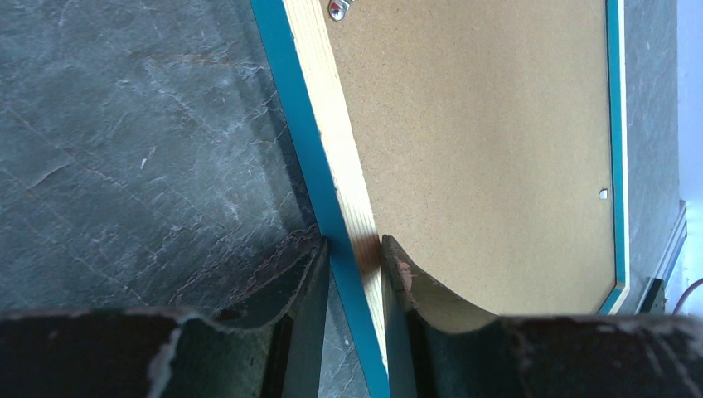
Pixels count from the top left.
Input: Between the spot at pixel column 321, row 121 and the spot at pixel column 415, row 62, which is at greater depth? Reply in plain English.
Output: The spot at pixel column 415, row 62, by depth.
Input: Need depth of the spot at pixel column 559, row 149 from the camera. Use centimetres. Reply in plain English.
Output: The camera is 27.4 centimeters from the spot at pixel column 559, row 149.
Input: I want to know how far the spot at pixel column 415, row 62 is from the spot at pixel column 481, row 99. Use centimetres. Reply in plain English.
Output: It's about 5.6 centimeters.
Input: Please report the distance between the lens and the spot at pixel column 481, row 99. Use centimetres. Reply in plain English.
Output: Maybe 20.1 centimeters.
